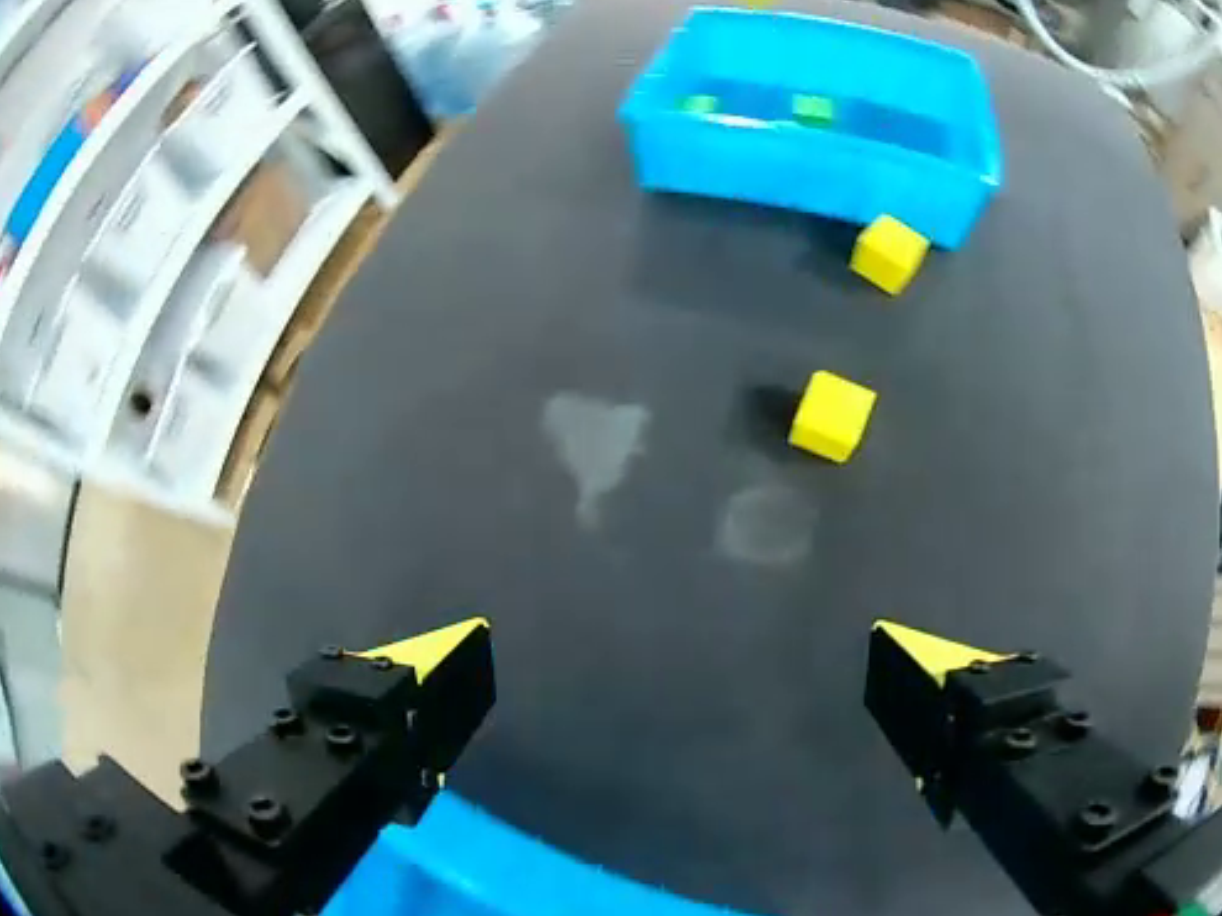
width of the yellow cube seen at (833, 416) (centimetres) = 3.2
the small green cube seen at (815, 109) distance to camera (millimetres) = 301
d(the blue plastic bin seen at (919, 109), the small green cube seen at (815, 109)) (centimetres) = 11.2
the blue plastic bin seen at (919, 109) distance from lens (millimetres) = 328
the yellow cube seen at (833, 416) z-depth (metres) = 0.235
